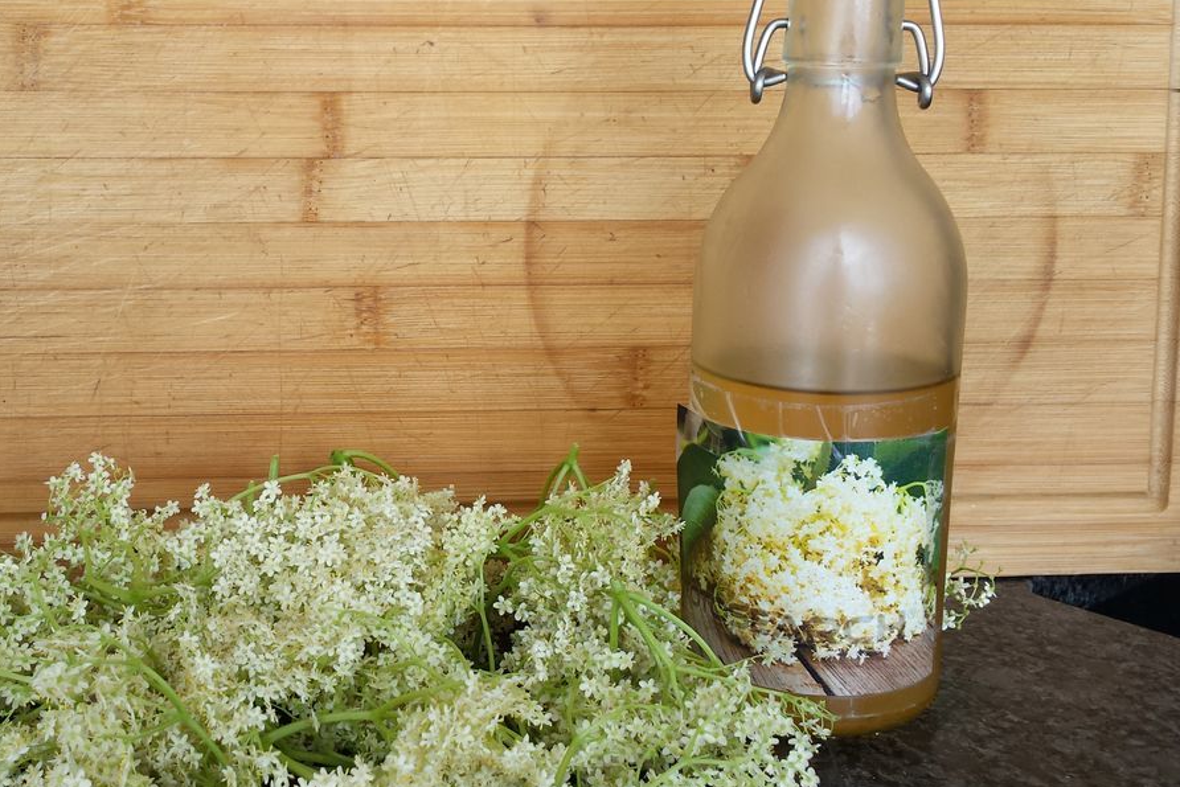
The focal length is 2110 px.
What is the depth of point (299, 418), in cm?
77.1
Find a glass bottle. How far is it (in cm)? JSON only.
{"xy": [830, 351], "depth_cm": 65.8}
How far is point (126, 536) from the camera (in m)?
0.651
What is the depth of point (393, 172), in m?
0.756
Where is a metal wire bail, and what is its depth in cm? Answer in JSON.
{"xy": [910, 27], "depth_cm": 66.6}
